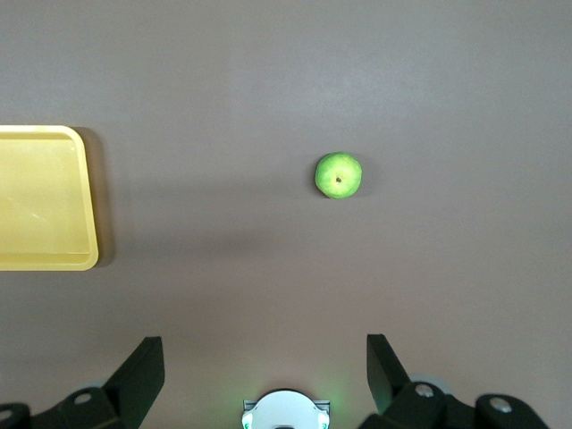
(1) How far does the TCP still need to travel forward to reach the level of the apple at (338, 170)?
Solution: It's 410 mm.
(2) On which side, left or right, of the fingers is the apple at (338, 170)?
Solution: Easy: right.
